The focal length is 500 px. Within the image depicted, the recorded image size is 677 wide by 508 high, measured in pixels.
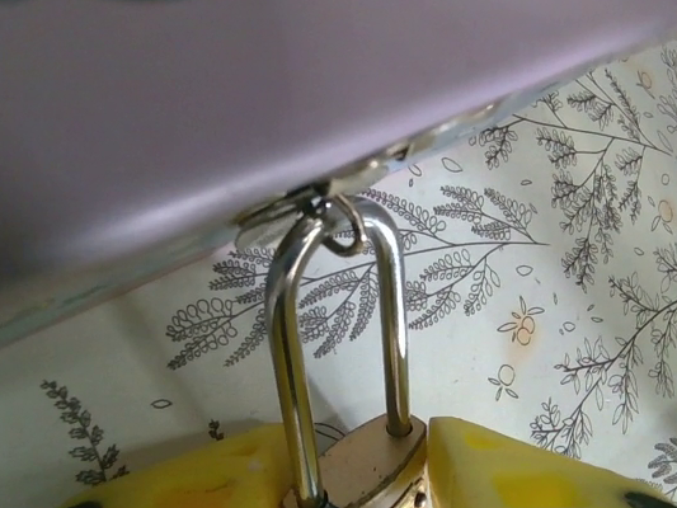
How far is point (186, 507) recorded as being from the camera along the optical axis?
6.6 centimetres

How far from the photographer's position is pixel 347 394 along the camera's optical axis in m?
0.106

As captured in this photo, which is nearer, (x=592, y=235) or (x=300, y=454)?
(x=300, y=454)

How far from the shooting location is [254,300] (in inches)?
3.95

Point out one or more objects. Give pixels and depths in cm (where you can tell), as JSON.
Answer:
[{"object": "small brass padlock", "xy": [367, 479], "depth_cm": 8.0}, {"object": "pale blue cartoon tin", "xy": [259, 85]}]

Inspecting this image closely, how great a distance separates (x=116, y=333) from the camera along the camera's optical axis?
8.7 centimetres

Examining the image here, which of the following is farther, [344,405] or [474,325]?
[474,325]

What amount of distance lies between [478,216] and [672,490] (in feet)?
0.372

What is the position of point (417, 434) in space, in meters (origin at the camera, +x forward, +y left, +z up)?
(0.088, -0.014, -0.033)

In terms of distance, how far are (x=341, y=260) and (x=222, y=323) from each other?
0.098 ft

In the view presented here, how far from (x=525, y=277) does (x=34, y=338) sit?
11.8 cm

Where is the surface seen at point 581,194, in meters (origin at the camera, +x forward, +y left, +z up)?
(0.160, -0.080, 0.019)

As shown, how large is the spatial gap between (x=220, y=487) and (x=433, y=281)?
72 mm

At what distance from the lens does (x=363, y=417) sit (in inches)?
4.20

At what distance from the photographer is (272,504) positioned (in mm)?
72

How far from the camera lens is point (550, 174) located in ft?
0.506

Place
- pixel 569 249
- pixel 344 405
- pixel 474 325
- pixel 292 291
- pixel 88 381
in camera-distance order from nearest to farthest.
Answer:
pixel 292 291, pixel 88 381, pixel 344 405, pixel 474 325, pixel 569 249

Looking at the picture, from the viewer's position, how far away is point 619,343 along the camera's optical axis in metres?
0.155
